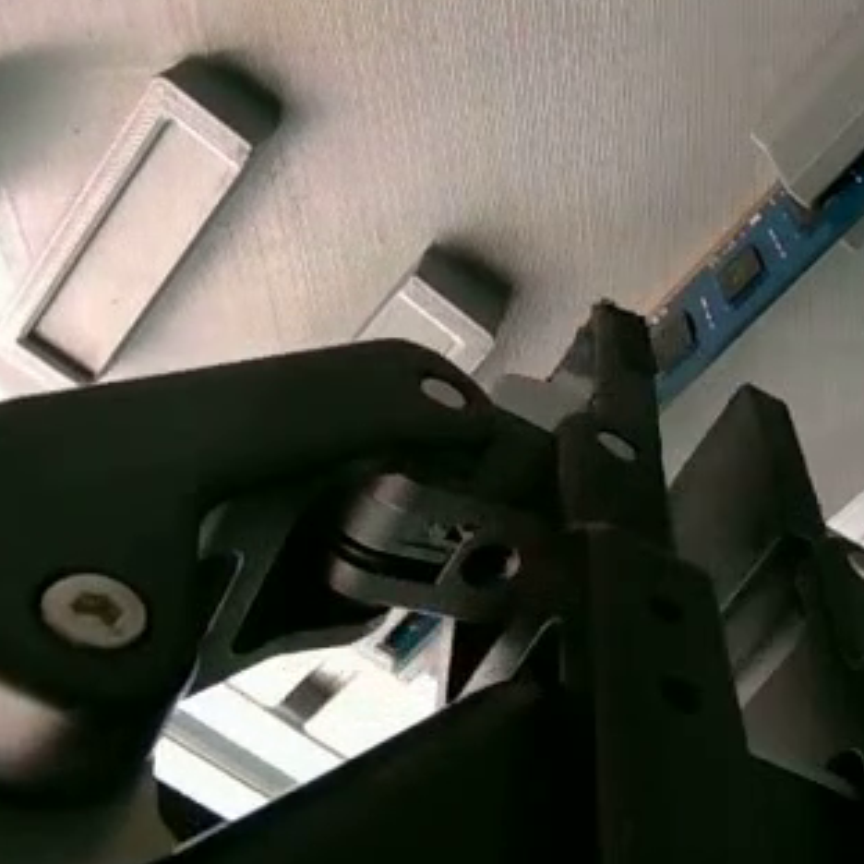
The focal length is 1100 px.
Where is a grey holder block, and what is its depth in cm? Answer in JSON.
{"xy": [181, 153], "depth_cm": 16.8}
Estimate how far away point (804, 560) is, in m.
0.129
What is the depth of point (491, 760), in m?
0.080
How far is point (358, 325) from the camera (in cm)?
19.2
